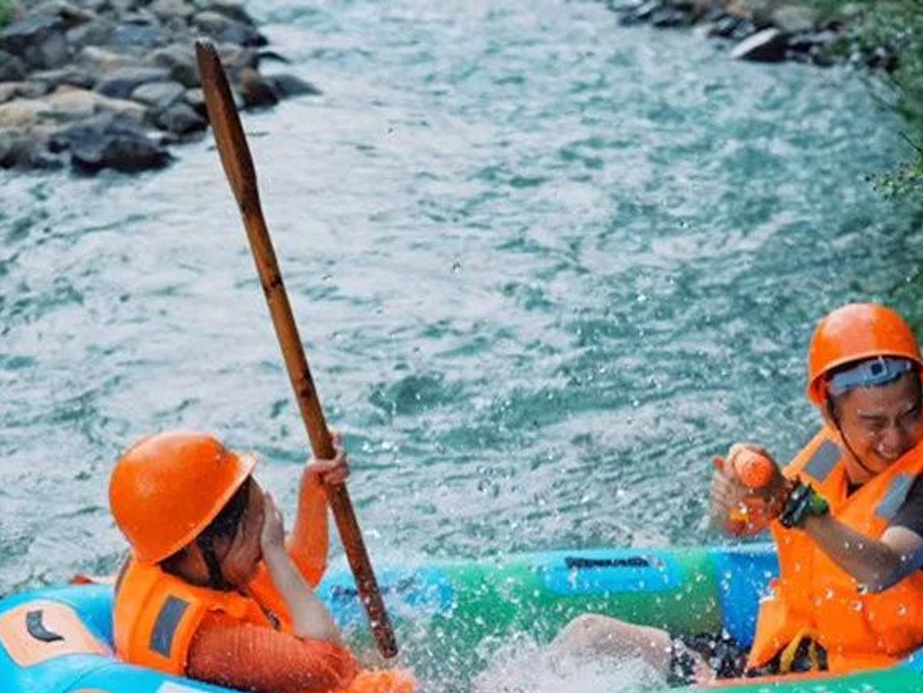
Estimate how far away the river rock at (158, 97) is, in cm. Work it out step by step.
Opposite edges: (130, 98), (185, 93)
True size ≈ 39.9 cm
Size in pixels = √((185 − 130)² + (98 − 93)²) = 55 px
Focal length ≈ 1730 px
Depth = focal length × true size / size in pixels = 1730 × 39.9 / 55 = 1255.0 cm
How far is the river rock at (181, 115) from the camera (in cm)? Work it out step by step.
Opposite edges: (156, 120), (206, 120)
True size ≈ 35.3 cm
Size in pixels = 206 − 156 = 50 px
Depth = focal length × true size / size in pixels = 1730 × 35.3 / 50 = 1221.4 cm
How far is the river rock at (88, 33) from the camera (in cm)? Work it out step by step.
Opposite edges: (69, 43), (114, 25)
True size ≈ 39.2 cm
Size in pixels = √((114 − 69)² + (43 − 25)²) = 48 px
Depth = focal length × true size / size in pixels = 1730 × 39.2 / 48 = 1412.8 cm
